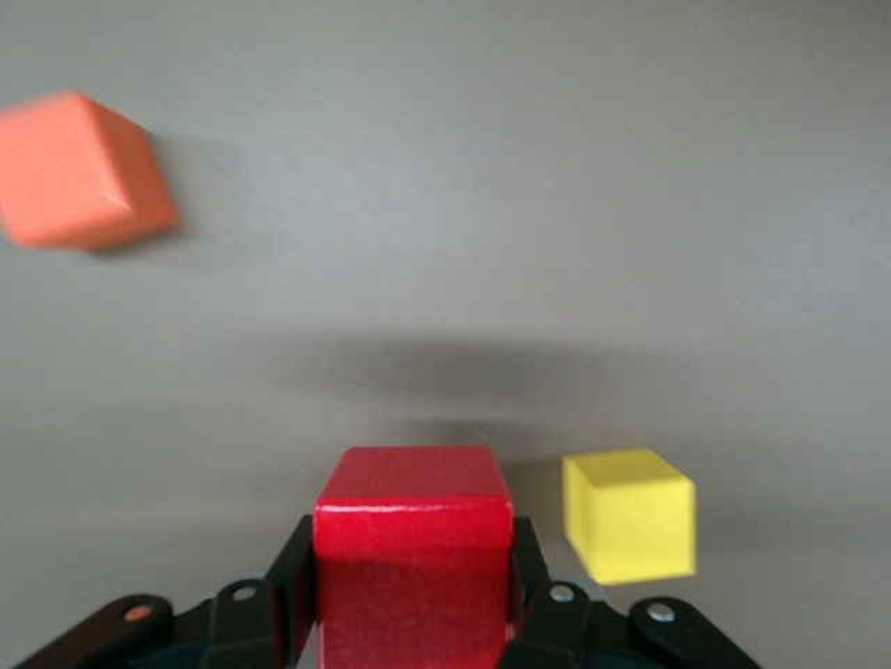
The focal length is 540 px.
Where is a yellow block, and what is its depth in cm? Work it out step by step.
Location: (629, 505)
Edges: (627, 451), (632, 581)
Size in the image = sqrt((632 - 627)**2 + (581 - 451)**2) = 130 px
Physical size ~ 6.7 cm
Distance = focal length * physical size / size in the image = 540 * 6.7 / 130 = 27.8 cm
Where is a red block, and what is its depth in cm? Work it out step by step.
Location: (412, 521)
Edges: (316, 557), (510, 557)
Size in the image = 510 - 316 = 194 px
Physical size ~ 4.9 cm
Distance = focal length * physical size / size in the image = 540 * 4.9 / 194 = 13.6 cm
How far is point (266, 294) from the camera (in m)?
0.279
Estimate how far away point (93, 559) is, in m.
0.289
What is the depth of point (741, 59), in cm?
28.2
